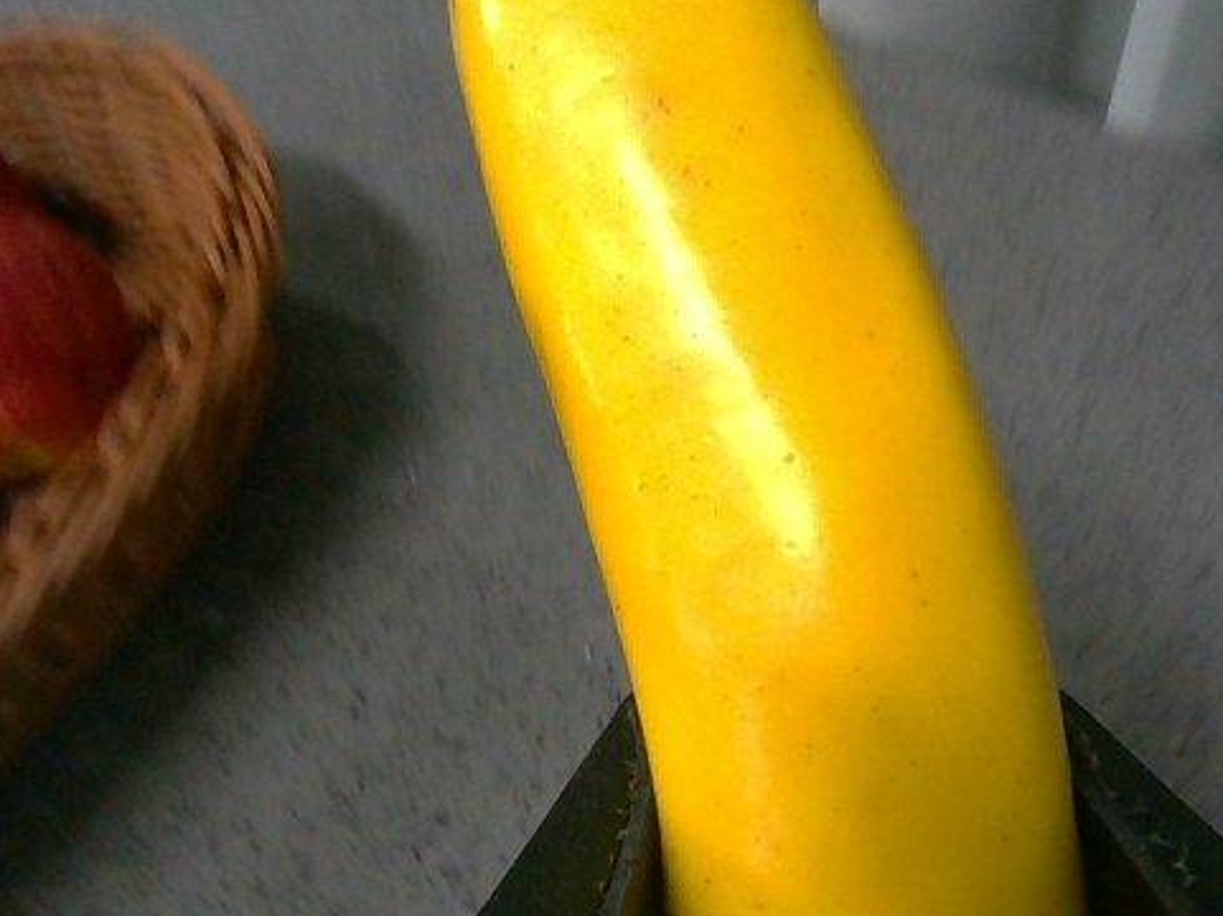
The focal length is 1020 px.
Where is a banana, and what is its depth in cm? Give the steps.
Pixel: (753, 525)
Opposite edges: (589, 516), (984, 430)
Size in the image = √((984 - 589)² + (516 - 430)²) = 404 px
Physical size ≈ 3.2 cm
Depth = focal length · physical size / size in the image = 1020 · 3.2 / 404 = 8.1 cm
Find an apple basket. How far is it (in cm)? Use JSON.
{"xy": [133, 479], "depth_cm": 22.8}
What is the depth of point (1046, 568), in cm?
25.4
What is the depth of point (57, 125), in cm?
32.7
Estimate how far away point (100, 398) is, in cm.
27.2
